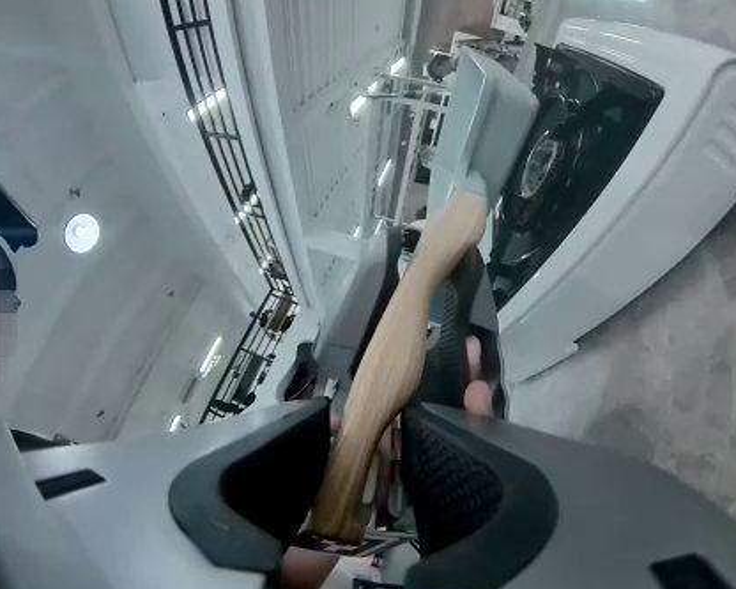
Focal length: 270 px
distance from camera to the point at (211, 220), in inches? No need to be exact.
185 inches or so.

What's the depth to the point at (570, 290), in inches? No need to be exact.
I'd say 6 inches.

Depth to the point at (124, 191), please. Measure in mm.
I'd say 3181 millimeters.

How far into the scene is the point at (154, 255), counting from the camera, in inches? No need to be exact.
167 inches.

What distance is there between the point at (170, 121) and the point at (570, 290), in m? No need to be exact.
Estimated: 5.00 meters.

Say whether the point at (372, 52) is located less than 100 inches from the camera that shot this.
No.

